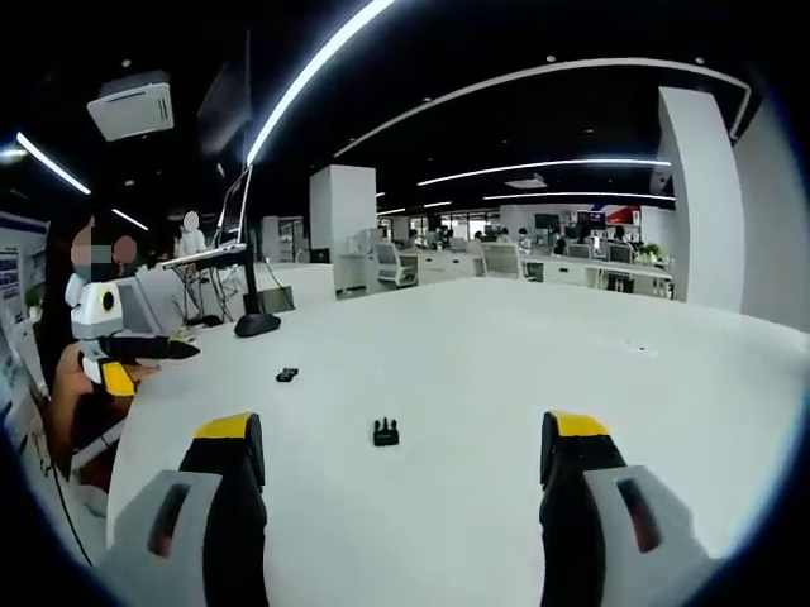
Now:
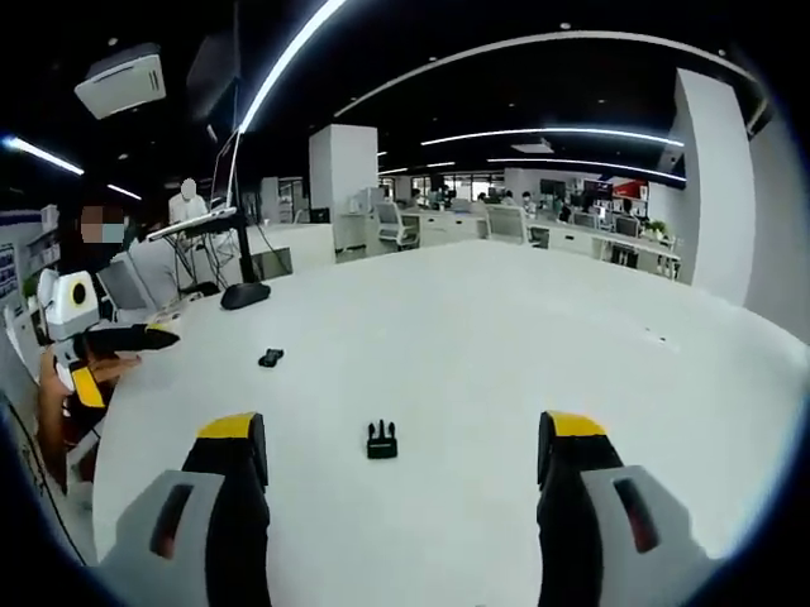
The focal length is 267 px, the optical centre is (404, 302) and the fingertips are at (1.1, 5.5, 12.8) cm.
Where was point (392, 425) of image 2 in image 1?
[395, 421]
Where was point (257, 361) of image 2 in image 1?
[274, 377]
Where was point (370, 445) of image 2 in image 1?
[375, 436]
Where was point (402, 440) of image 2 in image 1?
[404, 435]
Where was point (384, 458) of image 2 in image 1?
[387, 445]
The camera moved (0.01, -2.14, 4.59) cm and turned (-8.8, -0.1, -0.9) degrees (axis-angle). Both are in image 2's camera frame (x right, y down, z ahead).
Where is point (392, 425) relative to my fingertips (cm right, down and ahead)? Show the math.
Match in image 1: (395, 421)
Lens distortion: small
With the camera's turn undone = (395, 421) rotated by (8.8, 0.1, 0.9) degrees = (394, 375)
Shift in y = 375 - 425 = -50 px
Pixels from centre = 375 - 302 = 73 px
Depth = (focal length * move down - pixels from centre * move ahead) / shift = (267 * (-2.14) - 73 * 4.59) / (-50) = (-571.38 - 335.07) / (-50) = -906.45 / (-50) = 18.1 cm
Right of the camera: about -0.8 cm
Down from the camera: about 9.0 cm
From the fingertips = (right, down, depth) - fingertips = (-0.8, 9.0, 18.1) - (1.1, 5.5, 12.8) = (-1.9, 3.5, 5.3) cm
If I closed now, would that point be between the fingertips? no
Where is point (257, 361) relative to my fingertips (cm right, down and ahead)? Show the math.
Match in image 1: (274, 377)
Lens distortion: too large to triangulate
Depth: about 26.9 cm
Right of the camera: about -16.9 cm
Down from the camera: about 6.7 cm
From the fingertips = (right, down, depth) - fingertips = (-16.9, 6.7, 26.9) - (1.1, 5.5, 12.8) = (-18.0, 1.2, 14.1) cm
If I closed now, would that point be between the fingertips? no
